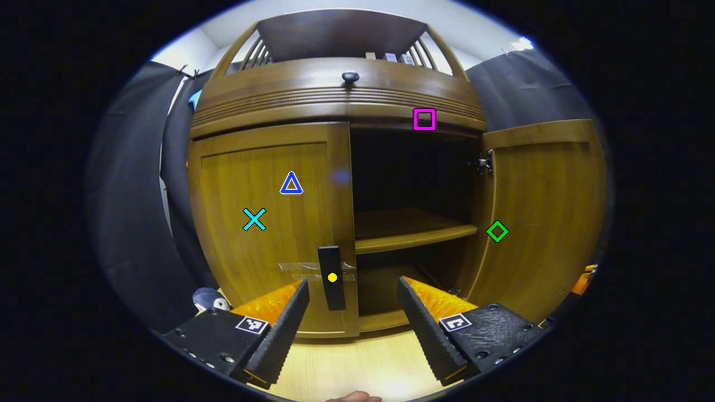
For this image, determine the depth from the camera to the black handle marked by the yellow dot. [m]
~0.237 m

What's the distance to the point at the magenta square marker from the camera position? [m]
~0.225 m

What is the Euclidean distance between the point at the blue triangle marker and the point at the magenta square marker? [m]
~0.218 m

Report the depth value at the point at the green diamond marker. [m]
~0.257 m

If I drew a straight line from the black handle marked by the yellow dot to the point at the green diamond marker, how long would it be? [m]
~0.309 m

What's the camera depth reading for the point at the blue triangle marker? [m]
~0.224 m

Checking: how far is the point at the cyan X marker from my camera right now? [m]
~0.225 m

